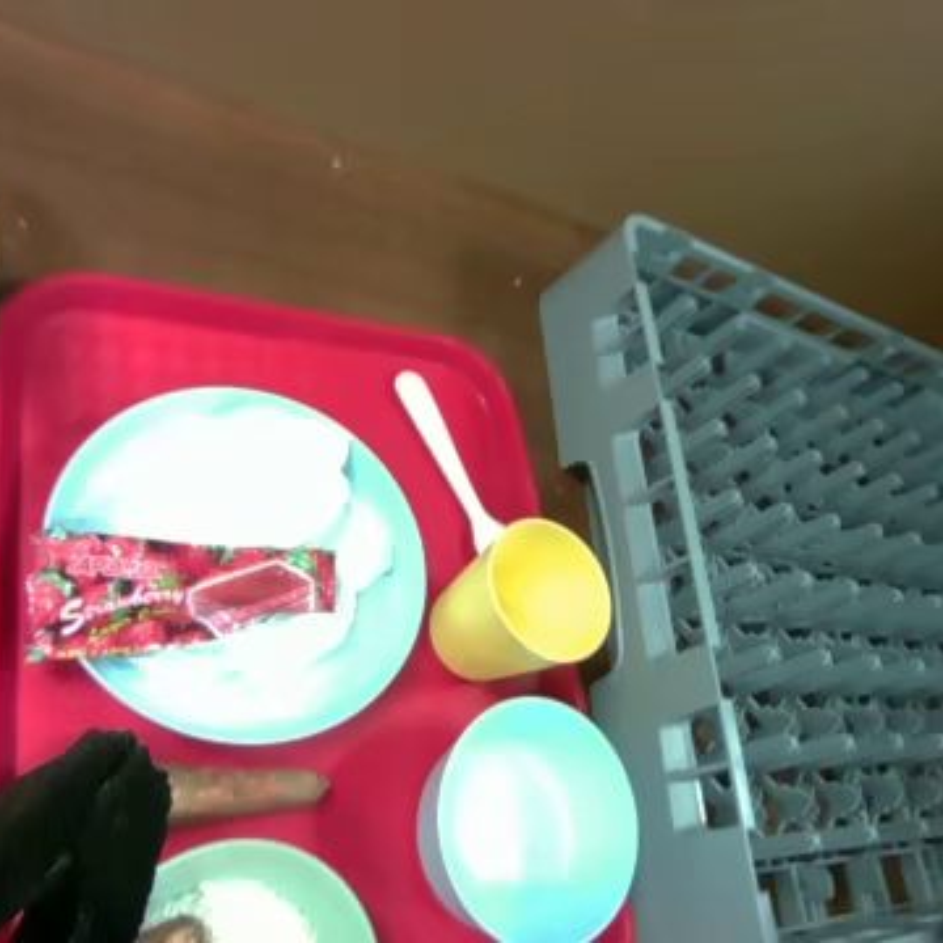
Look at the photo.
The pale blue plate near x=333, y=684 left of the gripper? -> yes
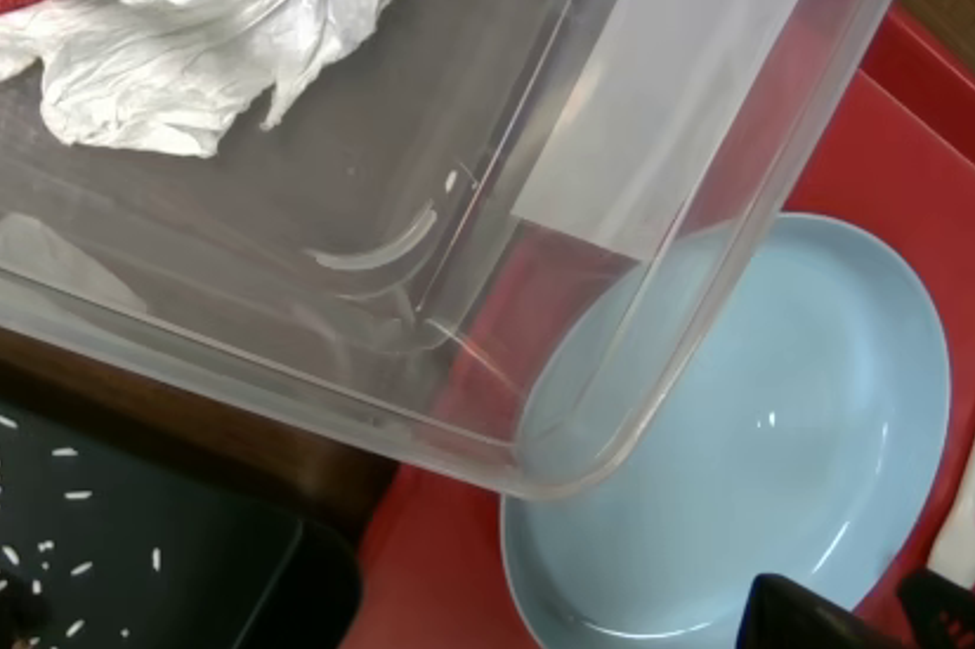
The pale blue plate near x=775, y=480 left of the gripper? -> no
